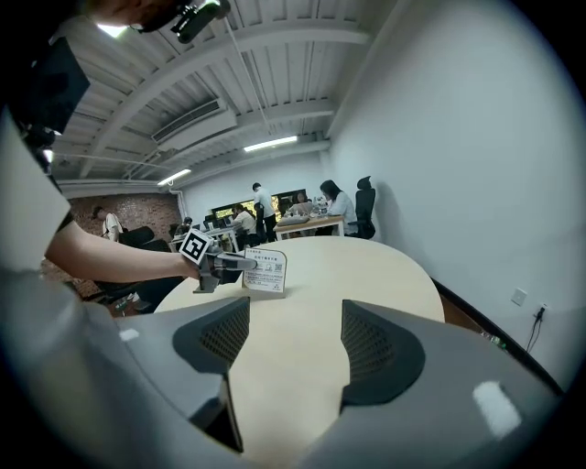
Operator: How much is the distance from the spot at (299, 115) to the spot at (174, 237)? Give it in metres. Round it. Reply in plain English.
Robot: That's roughly 3.7 m.
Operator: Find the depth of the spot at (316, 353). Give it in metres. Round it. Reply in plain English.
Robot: I'd say 0.2 m.
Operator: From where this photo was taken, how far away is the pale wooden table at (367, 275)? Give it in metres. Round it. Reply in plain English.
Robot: Roughly 0.4 m from the viewpoint.
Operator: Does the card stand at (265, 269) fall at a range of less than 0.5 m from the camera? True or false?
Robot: true
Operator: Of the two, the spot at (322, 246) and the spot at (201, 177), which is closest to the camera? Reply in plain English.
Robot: The spot at (322, 246) is nearer.
